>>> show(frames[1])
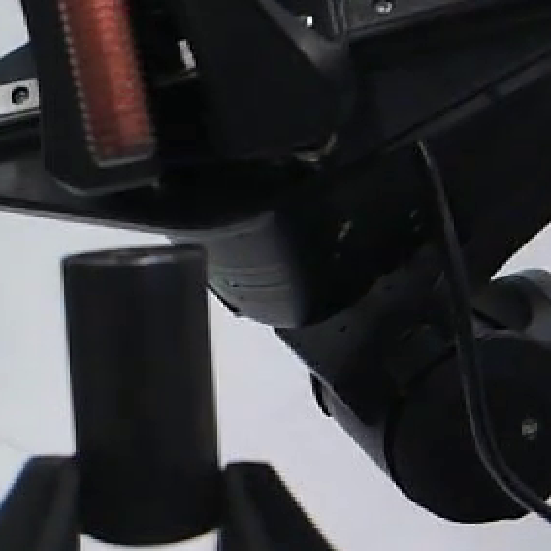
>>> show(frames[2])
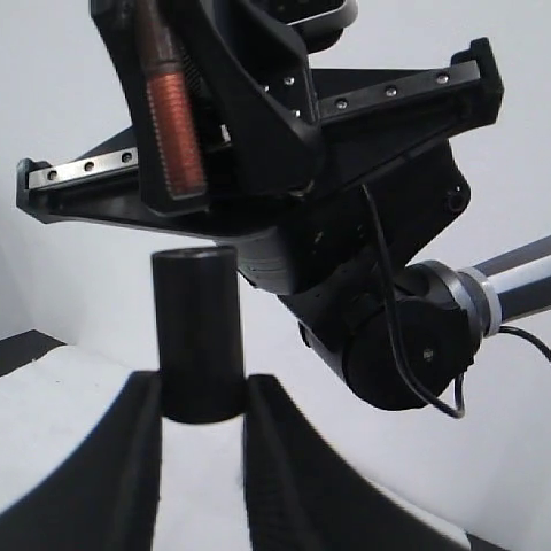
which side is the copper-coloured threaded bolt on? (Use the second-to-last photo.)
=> Left.
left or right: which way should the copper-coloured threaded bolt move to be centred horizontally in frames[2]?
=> Right.
